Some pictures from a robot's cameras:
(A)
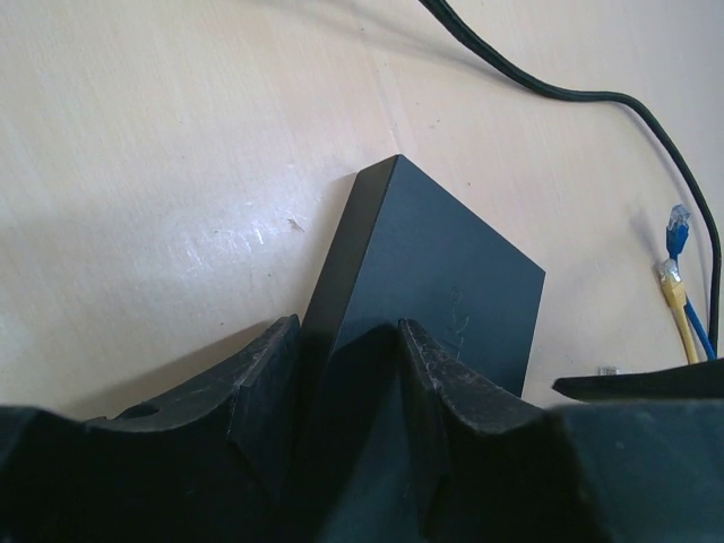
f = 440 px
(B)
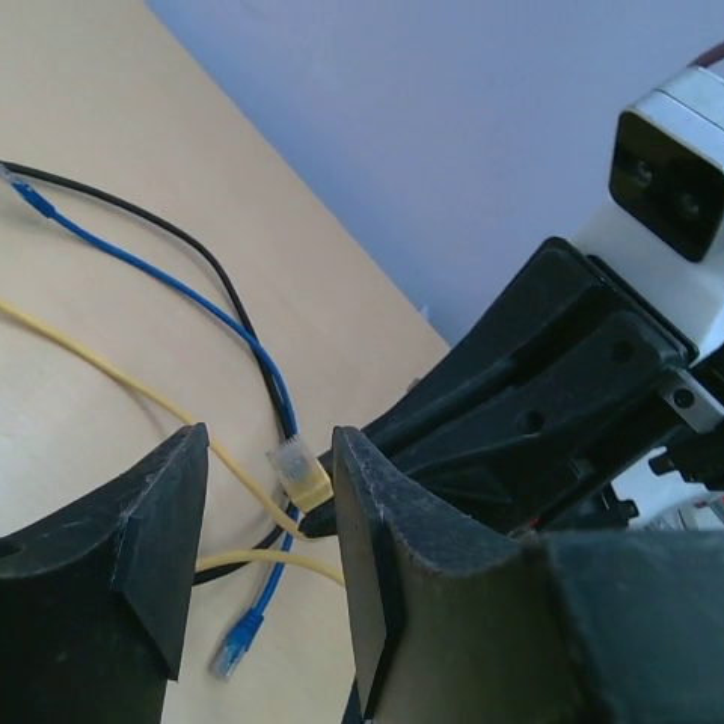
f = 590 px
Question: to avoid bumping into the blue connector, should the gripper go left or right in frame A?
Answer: left

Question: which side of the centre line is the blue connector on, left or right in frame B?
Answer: left

